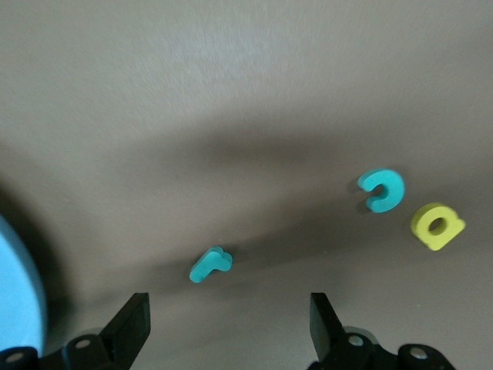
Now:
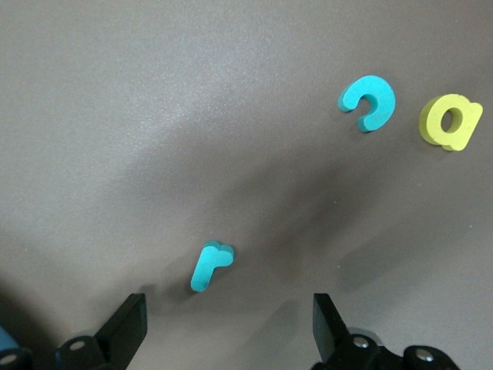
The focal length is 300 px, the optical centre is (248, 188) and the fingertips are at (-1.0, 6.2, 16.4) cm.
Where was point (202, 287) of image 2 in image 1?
[198, 279]
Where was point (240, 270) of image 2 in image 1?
[234, 276]
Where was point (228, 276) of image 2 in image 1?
[222, 277]
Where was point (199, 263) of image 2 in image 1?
[201, 260]
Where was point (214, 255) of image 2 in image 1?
[216, 259]
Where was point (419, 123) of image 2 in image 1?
[413, 218]
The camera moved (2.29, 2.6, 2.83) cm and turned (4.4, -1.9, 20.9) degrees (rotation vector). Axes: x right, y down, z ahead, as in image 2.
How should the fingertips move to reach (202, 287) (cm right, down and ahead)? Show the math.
Same point in image 1: (198, 279)
Lens distortion: small
With the camera's turn undone = (198, 279) rotated by (-4.4, 1.9, -20.9) degrees = (247, 314)
Shift in x = 247 - 202 = 45 px
Pixels from centre = 247 - 248 = -1 px
Depth = (focal length * move right - pixels from centre * move ahead) / shift = (300 * 2.29 - (-1) * 2.83) / 45 = (687 - (-2.83)) / 45 = 689.83 / 45 = 15.3 cm
Right of the camera = (x - centre x) * depth / focal length = (202 - 248) * 15.3 / 300 = -2.3 cm
Down from the camera = (y - centre y) * depth / focal length = (287 - 188) * 15.3 / 300 = 5.0 cm
From the fingertips = (right, down, depth) - fingertips = (-2.3, 5.0, 15.3) - (-1.0, 6.2, 16.4) = (-1.3, -1.2, -1.1) cm
Would closing now pinch that exact spot? maybe
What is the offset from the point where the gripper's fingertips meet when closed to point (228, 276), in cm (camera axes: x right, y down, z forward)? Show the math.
Same point in image 1: (222, 277)
Lens distortion: small
With the camera's turn undone = (222, 277) rotated by (-4.4, 1.9, -20.9) degrees = (270, 304)
Shift in x = 270 - 228 = 42 px
Pixels from centre = 270 - 248 = 22 px
Depth = (focal length * move right - pixels from centre * move ahead) / shift = (300 * 2.29 - 22 * 2.83) / 42 = (687 - 62.26) / 42 = 624.74 / 42 = 14.9 cm
Right of the camera = (x - centre x) * depth / focal length = (228 - 248) * 14.9 / 300 = -1.0 cm
Down from the camera = (y - centre y) * depth / focal length = (276 - 188) * 14.9 / 300 = 4.4 cm
From the fingertips = (right, down, depth) - fingertips = (-1.0, 4.4, 14.9) - (-1.0, 6.2, 16.4) = (0.0, -1.8, -1.5) cm
Would closing now pinch that exact spot? no
